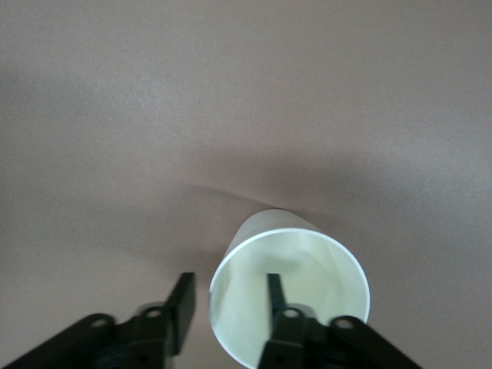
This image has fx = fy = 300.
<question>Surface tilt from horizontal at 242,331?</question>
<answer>About 86°.</answer>
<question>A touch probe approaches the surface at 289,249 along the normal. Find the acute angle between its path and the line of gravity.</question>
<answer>About 3°.</answer>
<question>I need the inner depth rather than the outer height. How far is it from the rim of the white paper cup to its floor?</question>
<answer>About 8.4 centimeters.</answer>
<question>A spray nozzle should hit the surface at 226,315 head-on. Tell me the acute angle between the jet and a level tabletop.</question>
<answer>About 4°.</answer>
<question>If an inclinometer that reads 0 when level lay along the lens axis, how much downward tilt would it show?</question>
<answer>About 81°.</answer>
